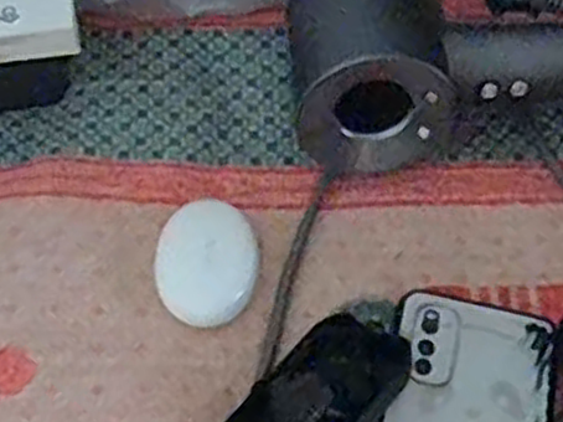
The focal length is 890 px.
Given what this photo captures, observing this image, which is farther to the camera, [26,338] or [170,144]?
[170,144]

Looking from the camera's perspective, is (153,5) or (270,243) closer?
(270,243)

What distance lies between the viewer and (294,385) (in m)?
0.397

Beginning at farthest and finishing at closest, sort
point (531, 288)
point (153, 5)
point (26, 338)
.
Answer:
point (153, 5) > point (531, 288) > point (26, 338)

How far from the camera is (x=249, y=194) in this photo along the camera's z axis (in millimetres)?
464

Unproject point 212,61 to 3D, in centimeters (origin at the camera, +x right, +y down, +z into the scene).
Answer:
(-3.9, -8.4, 50.5)

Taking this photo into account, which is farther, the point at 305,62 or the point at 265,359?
the point at 305,62

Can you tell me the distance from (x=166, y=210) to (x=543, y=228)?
0.193 m

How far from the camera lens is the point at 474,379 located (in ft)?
1.374

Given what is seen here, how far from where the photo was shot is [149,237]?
1.461 feet

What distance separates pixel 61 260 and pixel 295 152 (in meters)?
0.136

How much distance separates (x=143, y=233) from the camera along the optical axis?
0.445 metres

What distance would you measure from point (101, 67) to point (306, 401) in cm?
22.0

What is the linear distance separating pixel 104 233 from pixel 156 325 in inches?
2.12

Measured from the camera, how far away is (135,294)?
430 millimetres

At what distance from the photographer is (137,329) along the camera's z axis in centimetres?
42.2

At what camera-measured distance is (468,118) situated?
486mm

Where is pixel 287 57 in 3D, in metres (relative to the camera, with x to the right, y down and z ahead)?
(0.003, -0.085, 0.502)

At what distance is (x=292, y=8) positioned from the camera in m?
0.498

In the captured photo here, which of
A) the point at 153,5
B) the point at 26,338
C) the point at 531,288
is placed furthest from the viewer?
the point at 153,5

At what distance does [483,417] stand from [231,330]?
124 mm

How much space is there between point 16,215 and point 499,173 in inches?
9.82

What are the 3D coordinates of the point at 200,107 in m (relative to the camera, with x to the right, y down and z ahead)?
(-0.044, -0.056, 0.486)
